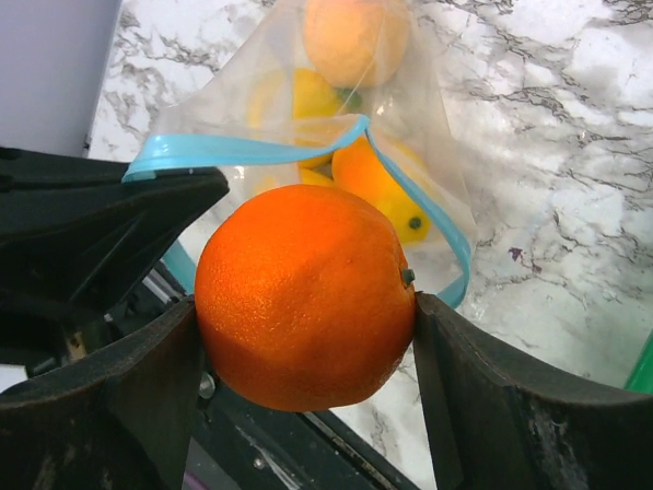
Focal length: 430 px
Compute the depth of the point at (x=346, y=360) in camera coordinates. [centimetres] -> The point at (x=346, y=360) sits about 11.4 cm away.
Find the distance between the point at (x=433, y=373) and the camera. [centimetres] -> Roughly 11.2 cm.
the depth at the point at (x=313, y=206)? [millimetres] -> About 123 mm.
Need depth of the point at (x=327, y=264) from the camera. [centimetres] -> It's about 11.4 cm away.
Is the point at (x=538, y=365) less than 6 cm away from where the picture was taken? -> No.
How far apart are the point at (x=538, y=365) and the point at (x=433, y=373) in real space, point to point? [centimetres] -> Roughly 3.5 cm.
